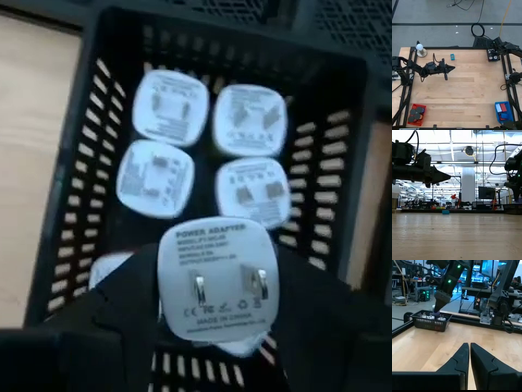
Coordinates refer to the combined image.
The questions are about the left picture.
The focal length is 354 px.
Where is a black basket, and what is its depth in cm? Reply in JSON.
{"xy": [78, 186], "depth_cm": 14.9}
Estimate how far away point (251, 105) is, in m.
0.15
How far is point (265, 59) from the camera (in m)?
0.15
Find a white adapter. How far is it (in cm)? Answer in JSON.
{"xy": [214, 280], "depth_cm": 8.9}
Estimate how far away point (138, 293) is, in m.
0.07
